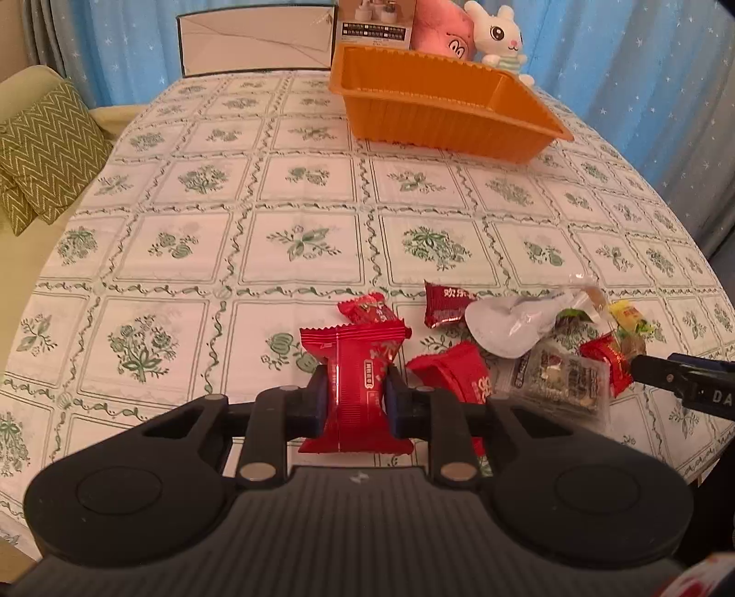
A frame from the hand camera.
How far is the surface at (x=420, y=547) from where the picture was taken?
=> About 4.1 cm.
Depth check: which is nearer the camera, the flat white box at (x=256, y=41) or the orange tray at (x=440, y=132)?
=> The orange tray.
From where this photo was taken, how far away is the surface at (x=313, y=26)?
=> About 44.3 cm.
